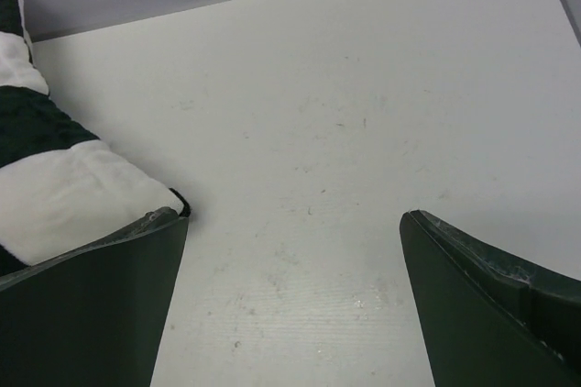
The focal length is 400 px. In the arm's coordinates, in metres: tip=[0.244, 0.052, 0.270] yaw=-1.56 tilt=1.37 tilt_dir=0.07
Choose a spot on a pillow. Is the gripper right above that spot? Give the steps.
Pillow: pixel (26, 189)
Where the gripper would land: (367, 313)
Gap right in the image ≈ -0.314 m
Gap up in the image ≈ 0.108 m
Image right, in the arm's axes = (cos(yaw), sin(yaw)) = (cos(-1.56), sin(-1.56)) = (0.011, -1.000)
Image up, in the arm's axes = (-sin(yaw), cos(yaw)) = (1.000, 0.011)
Move = gap right · image right + gap up · image up = -0.314 · (0.011, -1.000) + 0.108 · (1.000, 0.011) = (0.105, 0.315) m
Goal = tip + move = (0.244, 0.052) + (0.105, 0.315) = (0.349, 0.367) m
Length of the move = √(0.105² + 0.315²) = 0.332 m
Lined up (within 0.02 m)? 0.332 ≥ 0.02, so no
